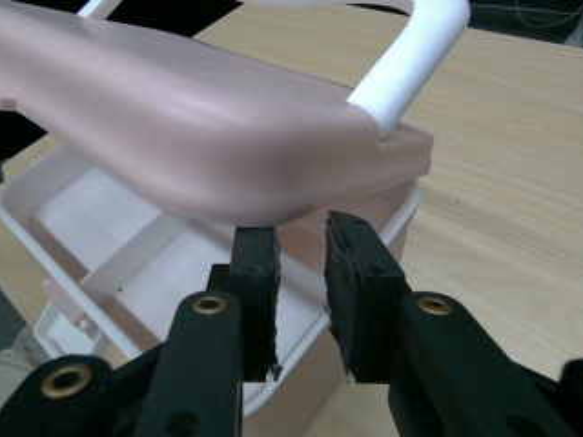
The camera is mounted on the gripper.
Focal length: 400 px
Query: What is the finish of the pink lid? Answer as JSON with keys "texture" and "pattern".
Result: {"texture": "smooth", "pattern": "plain"}
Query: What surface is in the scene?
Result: It is a light, wood-grained tabletop.
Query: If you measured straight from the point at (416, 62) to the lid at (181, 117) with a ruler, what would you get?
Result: 79 millimetres.
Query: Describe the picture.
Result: A black two-fingered gripper is at the raised pink lid of a plastic box with a white compartment tray, on a light wooden table.
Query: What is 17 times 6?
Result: It's 102.
